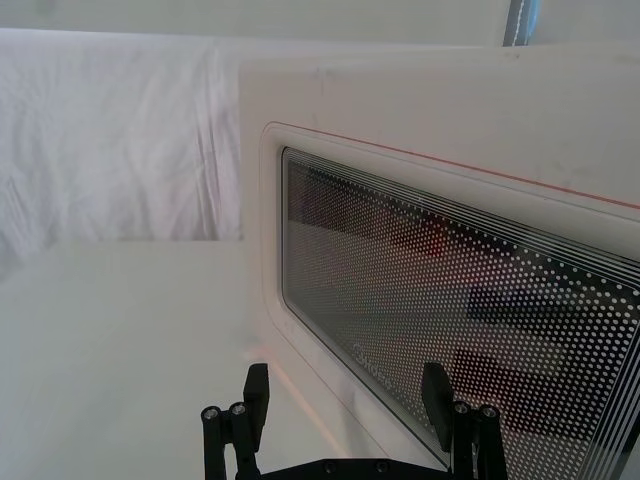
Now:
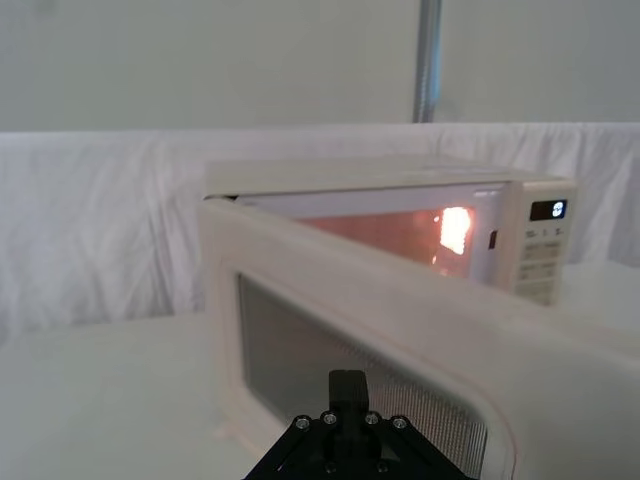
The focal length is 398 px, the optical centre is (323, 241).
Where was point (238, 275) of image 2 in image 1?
[282, 148]
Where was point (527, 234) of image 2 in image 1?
out of view
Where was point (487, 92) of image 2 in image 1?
[599, 25]
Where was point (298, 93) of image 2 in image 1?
[371, 18]
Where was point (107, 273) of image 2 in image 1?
[153, 191]
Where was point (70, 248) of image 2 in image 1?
[118, 160]
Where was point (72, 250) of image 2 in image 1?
[120, 163]
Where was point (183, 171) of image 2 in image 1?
[237, 84]
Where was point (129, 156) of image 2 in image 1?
[182, 63]
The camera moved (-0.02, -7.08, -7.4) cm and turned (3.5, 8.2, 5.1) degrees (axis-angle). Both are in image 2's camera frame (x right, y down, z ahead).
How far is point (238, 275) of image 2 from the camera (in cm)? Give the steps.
Same point in image 1: (282, 148)
Lens distortion: small
Corrected for the turn = (282, 148) rotated by (-3.5, -8.2, -5.1) degrees = (217, 178)
Shift in y = 178 - 275 = -97 px
Pixels from centre = 178 - 241 = -63 px
Depth = (focal length * move down - pixels from centre * move ahead) / shift = (398 * (-7.08) - (-63) * (-7.4)) / (-97) = (-2817.84 - 466.2) / (-97) = -3284.04 / (-97) = 33.9 cm
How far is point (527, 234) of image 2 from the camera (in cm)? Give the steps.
Same point in image 1: out of view, so can't triangulate
Depth by eye: about 46.6 cm
